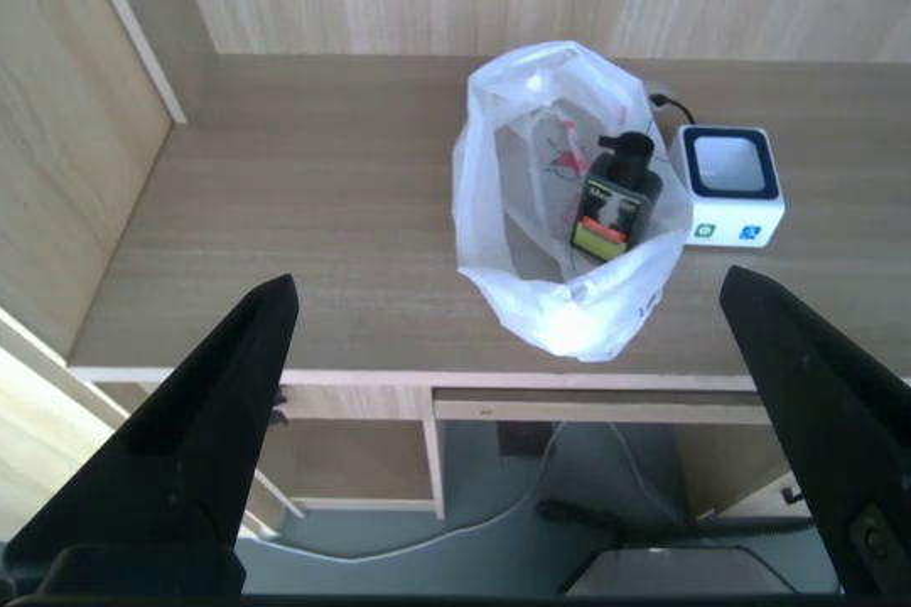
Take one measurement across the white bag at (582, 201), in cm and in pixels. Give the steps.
Actual span ~ 21.3 cm
Edges: (454, 201), (690, 201)
Apparent span = 690 - 454 = 236 px
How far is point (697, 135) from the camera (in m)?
0.546
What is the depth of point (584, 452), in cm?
113.5
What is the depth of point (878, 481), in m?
0.081
